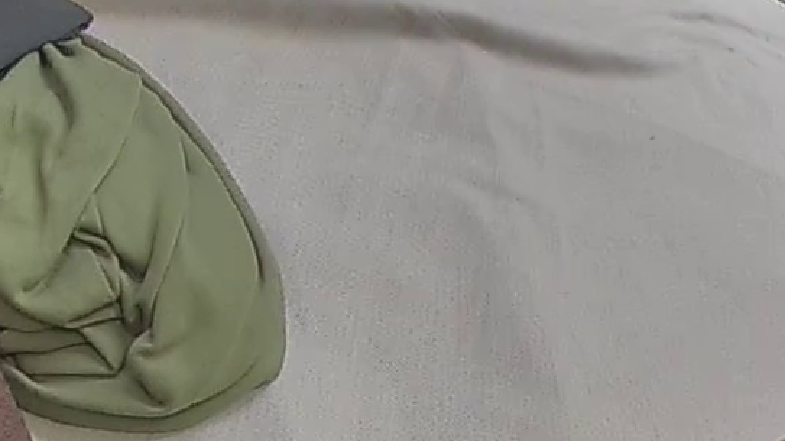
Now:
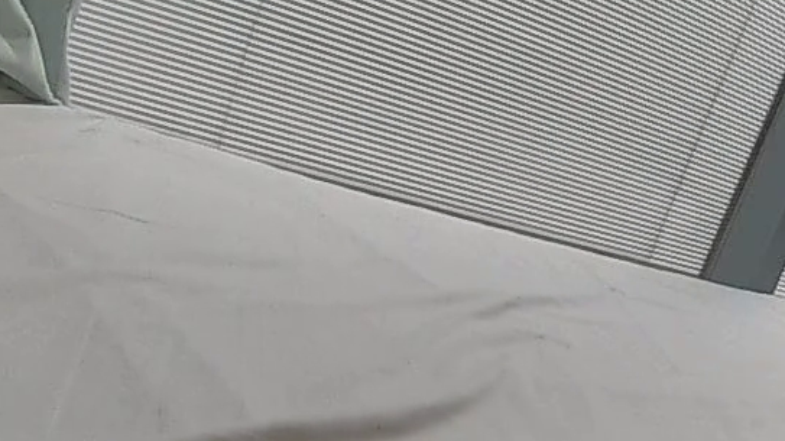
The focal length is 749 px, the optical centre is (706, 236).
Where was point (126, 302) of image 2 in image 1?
out of view
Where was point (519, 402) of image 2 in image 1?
[700, 95]
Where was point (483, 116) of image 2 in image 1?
out of view
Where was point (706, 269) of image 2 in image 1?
out of view
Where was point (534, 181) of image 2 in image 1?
out of view
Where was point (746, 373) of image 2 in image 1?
out of view
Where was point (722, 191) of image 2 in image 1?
out of view
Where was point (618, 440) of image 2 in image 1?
out of view
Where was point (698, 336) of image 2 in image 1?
out of view
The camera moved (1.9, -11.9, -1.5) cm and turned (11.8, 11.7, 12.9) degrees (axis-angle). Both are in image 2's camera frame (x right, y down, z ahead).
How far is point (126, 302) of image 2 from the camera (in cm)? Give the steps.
In image 1: out of view, so can't triangulate
Depth ≈ 49.0 cm
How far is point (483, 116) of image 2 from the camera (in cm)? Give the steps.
In image 1: out of view, so can't triangulate
Depth ≈ 121.6 cm
